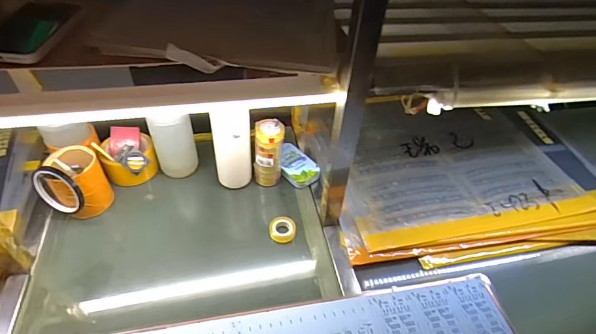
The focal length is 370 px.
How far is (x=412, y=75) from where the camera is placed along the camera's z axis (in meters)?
0.488

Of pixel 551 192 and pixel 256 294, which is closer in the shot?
pixel 256 294

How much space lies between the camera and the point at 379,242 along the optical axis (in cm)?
63.4

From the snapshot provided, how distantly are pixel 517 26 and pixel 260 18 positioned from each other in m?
0.379

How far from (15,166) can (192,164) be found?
1.093 feet

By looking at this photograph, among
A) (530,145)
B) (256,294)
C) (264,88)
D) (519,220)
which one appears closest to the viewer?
(264,88)

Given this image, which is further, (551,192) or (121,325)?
(551,192)

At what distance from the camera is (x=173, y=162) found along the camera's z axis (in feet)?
2.257

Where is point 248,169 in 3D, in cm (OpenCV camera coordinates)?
(-9.3, 0.4, 69.2)

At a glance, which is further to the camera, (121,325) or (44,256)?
(44,256)

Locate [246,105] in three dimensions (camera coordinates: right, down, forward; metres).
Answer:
(-0.085, -0.103, 0.610)

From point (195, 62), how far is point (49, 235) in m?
0.430

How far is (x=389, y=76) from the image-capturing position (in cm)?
50.2

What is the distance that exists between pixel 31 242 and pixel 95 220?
0.099m

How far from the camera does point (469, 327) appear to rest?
0.560 m

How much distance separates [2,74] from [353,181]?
2.086 ft

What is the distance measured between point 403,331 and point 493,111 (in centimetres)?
58.4

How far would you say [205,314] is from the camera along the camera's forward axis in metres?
0.562

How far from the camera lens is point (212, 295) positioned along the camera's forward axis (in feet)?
1.882

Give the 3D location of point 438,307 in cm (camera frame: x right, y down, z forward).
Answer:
(22.1, 22.2, 57.6)

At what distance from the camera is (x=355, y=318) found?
55.8 centimetres

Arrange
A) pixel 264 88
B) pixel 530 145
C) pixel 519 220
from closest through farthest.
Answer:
pixel 264 88 → pixel 519 220 → pixel 530 145

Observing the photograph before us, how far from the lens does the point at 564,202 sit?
70.3 cm
